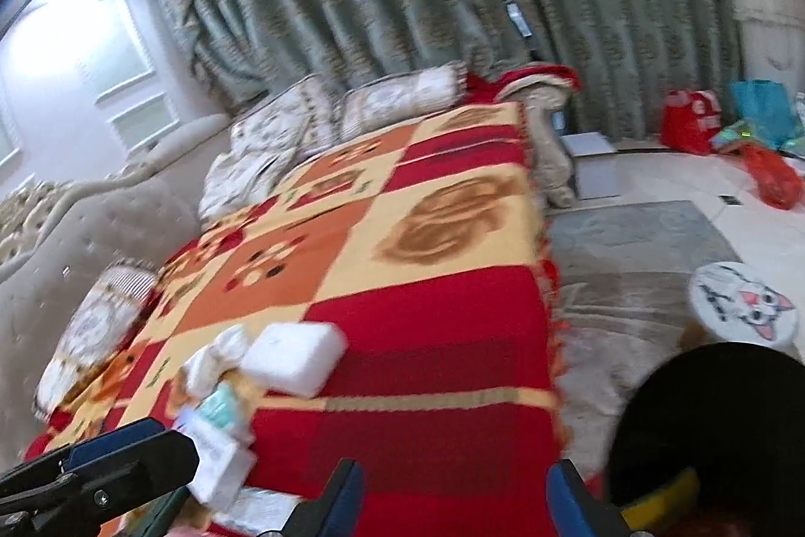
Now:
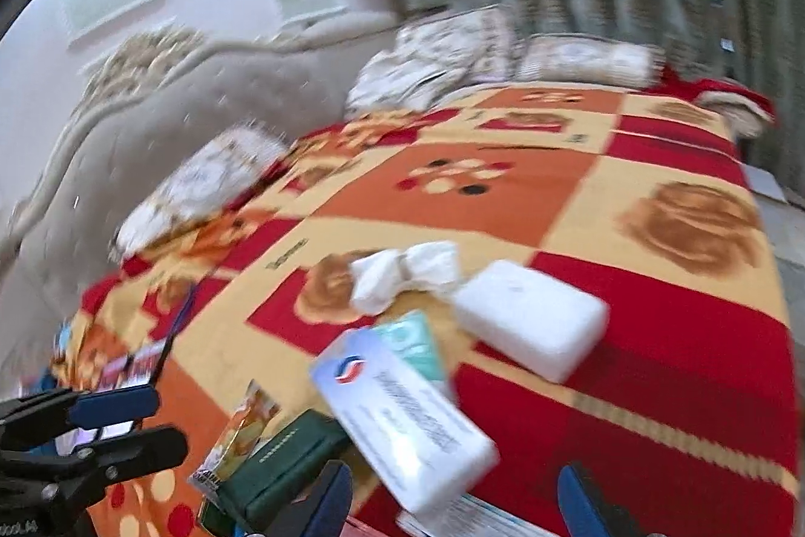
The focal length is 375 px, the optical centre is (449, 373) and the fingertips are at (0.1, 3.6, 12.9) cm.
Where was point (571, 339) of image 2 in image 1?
[305, 362]
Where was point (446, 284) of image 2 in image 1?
[241, 356]
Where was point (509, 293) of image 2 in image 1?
[269, 347]
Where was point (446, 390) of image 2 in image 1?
[234, 428]
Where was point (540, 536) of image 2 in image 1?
[281, 498]
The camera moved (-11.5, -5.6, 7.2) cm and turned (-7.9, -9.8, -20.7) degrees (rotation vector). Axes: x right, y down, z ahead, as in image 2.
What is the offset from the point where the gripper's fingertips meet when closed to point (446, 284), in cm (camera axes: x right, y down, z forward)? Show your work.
Same point in image 1: (241, 356)
Lens distortion: too large to triangulate
Depth by eye ≈ 26.9 cm
Right of the camera = (x - centre x) * depth / focal length = (446 - 449) * 26.9 / 375 = -0.2 cm
Down from the camera = (y - centre y) * depth / focal length = (284 - 373) * 26.9 / 375 = -6.4 cm
From the fingertips = (right, down, depth) - fingertips = (-0.2, -6.4, 26.9) - (0.1, 3.6, 12.9) = (-0.3, -10.0, 14.0) cm
Would closing now pinch that exact spot? no
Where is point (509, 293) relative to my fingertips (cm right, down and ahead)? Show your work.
Same point in image 1: (269, 347)
Lens distortion: too large to triangulate
Depth by eye ≈ 23.4 cm
Right of the camera = (x - centre x) * depth / focal length = (509 - 449) * 23.4 / 375 = 3.7 cm
Down from the camera = (y - centre y) * depth / focal length = (293 - 373) * 23.4 / 375 = -5.0 cm
From the fingertips = (right, down, depth) - fingertips = (3.7, -5.0, 23.4) - (0.1, 3.6, 12.9) = (3.6, -8.6, 10.5) cm
Would closing now pinch that exact spot? no
